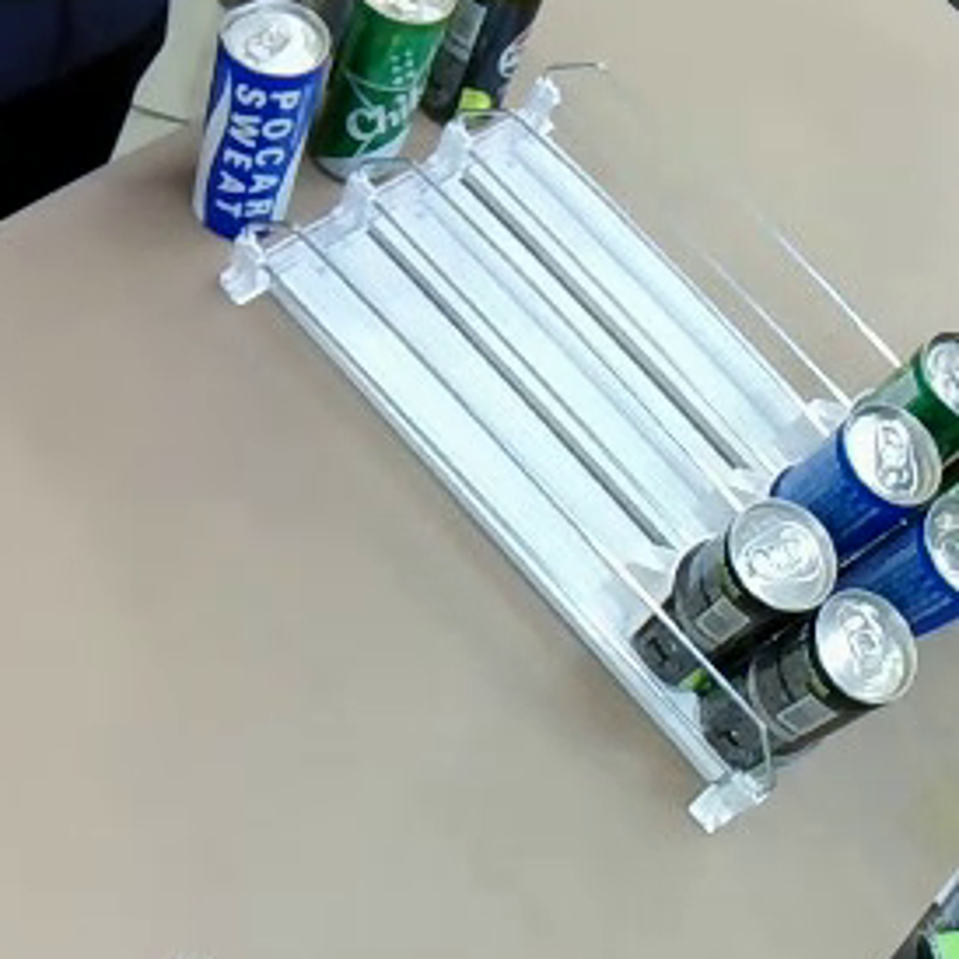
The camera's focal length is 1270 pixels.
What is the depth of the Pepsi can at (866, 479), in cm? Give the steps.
Actual size ≈ 4.7 cm
Endpoints: (830, 439), (900, 517)
Size in the image = √((900 − 830)² + (517 − 439)²) = 105 px
Distance = focal length × actual size / size in the image = 1270 × 4.7 / 105 = 56.8 cm
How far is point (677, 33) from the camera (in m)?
0.821
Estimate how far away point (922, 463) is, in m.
0.550
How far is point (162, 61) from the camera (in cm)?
180.5
